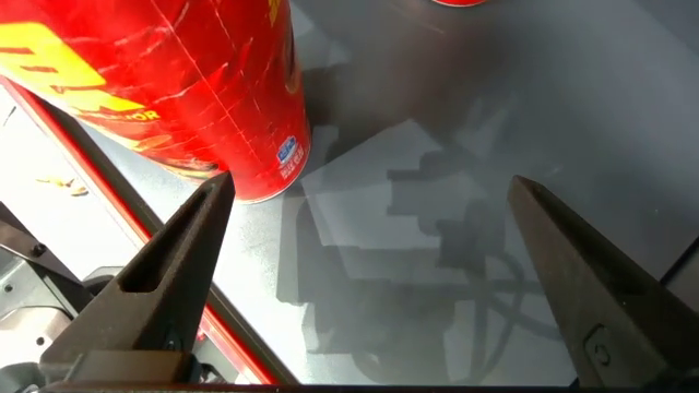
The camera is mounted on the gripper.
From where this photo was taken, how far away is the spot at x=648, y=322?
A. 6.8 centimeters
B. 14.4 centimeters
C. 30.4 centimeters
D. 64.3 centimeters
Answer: A
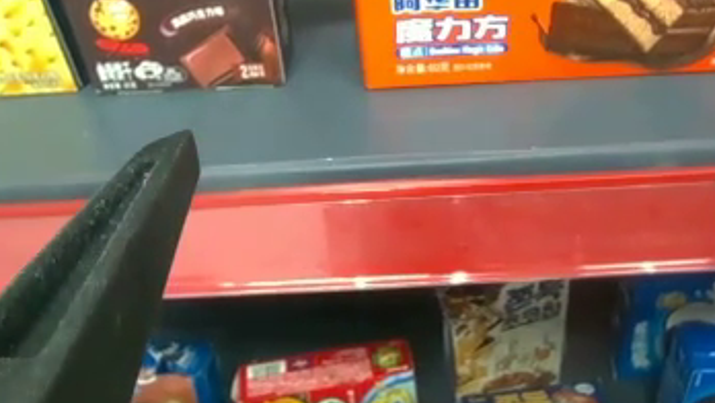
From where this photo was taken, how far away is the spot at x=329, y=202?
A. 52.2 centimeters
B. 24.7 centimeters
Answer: B
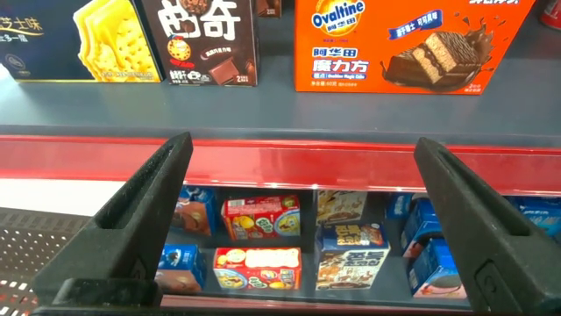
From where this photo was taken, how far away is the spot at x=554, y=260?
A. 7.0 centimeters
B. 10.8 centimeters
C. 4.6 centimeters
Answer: A
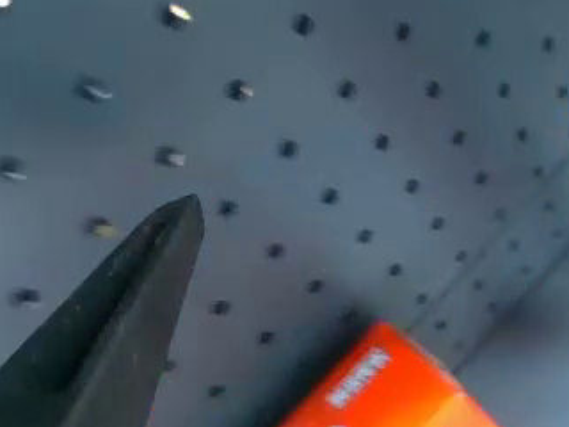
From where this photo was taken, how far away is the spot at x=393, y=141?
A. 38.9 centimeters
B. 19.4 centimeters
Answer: B
